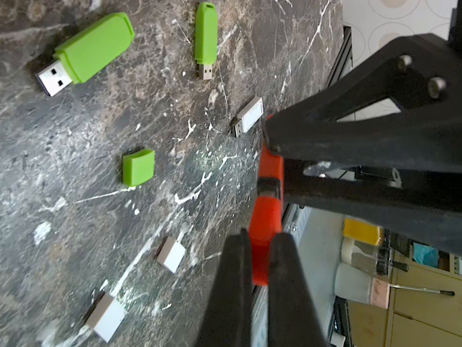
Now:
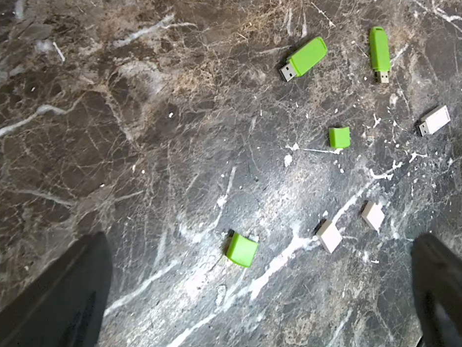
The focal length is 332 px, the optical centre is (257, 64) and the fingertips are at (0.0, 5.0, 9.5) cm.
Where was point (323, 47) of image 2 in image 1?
[128, 30]
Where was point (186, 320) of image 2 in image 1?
out of view
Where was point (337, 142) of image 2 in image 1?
[134, 175]
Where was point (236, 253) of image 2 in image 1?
out of view
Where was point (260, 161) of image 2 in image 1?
out of view
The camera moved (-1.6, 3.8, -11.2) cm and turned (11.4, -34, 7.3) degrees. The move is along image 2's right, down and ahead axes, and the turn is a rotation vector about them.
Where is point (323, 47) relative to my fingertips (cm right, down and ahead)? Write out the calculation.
In image 1: (128, 30)
Lens distortion: small
With the camera's turn undone = (128, 30) rotated by (-11.4, 34, -7.3) degrees = (333, 101)
Shift in y = 101 − 47 = 54 px
Pixels from centre = 101 − 64 = 37 px
Depth = (focal length × move down − pixels from centre × move ahead) ÷ shift = (332 × 3.8 − 37 × (-11.2)) ÷ 54 = (1261.6 − (-414.4)) ÷ 54 = 1676 ÷ 54 = 31.0 cm
Right of the camera = (x − centre x) × depth ÷ focal length = (323 − 257) × 31.0 ÷ 332 = 6.2 cm
Down from the camera = (y − centre y) × depth ÷ focal length = (47 − 64) × 31.0 ÷ 332 = -1.6 cm
From the fingertips = (right, down, depth) − fingertips = (6.2, -1.6, 31.0) − (0.0, 5.0, 9.5) = (6.2, -6.6, 21.5) cm
Is that point where the fingertips would close? no
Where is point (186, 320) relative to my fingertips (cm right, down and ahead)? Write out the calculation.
In image 1: out of view, so can't triangulate
Depth by eye ≈ 22.0 cm
Right of the camera ≈ -4.7 cm
Down from the camera ≈ 15.9 cm
From the fingertips = (right, down, depth) − fingertips = (-4.7, 15.9, 22.0) − (0.0, 5.0, 9.5) = (-4.7, 10.9, 12.5) cm
Is that point where the fingertips would close? no
